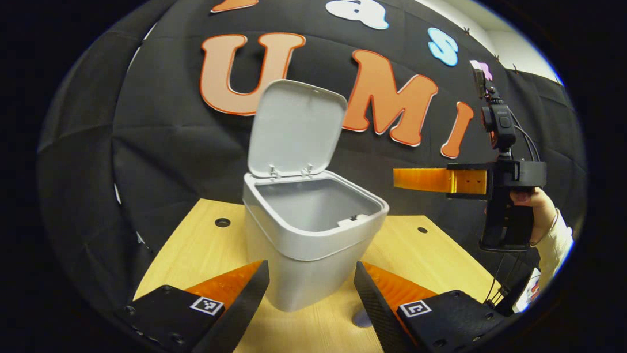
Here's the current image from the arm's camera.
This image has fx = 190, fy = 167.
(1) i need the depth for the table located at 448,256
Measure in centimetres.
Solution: 56.8
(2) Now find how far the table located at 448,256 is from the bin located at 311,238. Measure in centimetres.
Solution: 75.8
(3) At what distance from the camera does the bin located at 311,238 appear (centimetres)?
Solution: 21.1
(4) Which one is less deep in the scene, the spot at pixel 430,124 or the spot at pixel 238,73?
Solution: spot at pixel 238,73
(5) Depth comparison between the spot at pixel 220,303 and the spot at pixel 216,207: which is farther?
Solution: spot at pixel 216,207
